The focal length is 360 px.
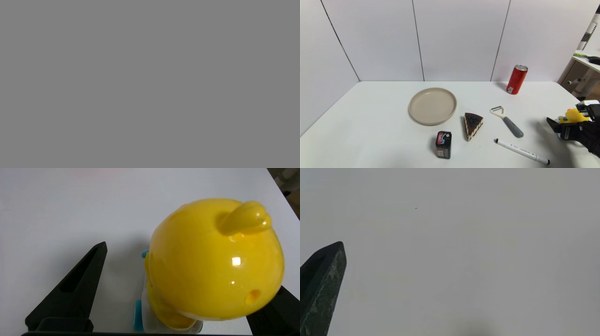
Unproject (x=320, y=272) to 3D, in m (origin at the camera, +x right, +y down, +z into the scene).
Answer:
(-0.044, 0.007, 0.121)

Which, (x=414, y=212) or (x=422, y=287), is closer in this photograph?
(x=422, y=287)

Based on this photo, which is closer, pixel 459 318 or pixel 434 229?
pixel 459 318

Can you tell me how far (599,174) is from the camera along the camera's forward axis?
365mm

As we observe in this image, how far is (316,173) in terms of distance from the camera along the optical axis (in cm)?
38.2

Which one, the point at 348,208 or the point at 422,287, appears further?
the point at 348,208

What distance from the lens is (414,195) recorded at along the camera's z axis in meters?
0.350

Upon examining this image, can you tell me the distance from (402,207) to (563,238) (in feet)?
0.488

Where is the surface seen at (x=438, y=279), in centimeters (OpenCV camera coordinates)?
(-0.9, 2.1, 27.6)

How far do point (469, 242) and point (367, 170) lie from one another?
6.13 inches

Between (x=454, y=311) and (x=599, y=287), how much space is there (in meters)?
0.110

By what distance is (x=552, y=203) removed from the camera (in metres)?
0.335

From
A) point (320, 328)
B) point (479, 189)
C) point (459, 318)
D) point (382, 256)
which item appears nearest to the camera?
point (320, 328)

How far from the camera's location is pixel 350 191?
0.359 metres

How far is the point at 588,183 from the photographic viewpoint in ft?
1.166

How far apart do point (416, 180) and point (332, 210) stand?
0.090 meters

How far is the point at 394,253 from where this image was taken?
296 millimetres

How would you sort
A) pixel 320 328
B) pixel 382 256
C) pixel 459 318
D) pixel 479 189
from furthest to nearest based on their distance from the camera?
pixel 479 189
pixel 382 256
pixel 459 318
pixel 320 328

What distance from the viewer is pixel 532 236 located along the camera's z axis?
0.305 m

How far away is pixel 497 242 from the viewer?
0.301 metres

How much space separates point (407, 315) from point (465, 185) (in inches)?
6.34

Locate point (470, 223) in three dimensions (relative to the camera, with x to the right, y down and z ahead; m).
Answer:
(0.019, -0.026, 0.320)

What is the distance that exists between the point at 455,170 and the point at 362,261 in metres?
0.150
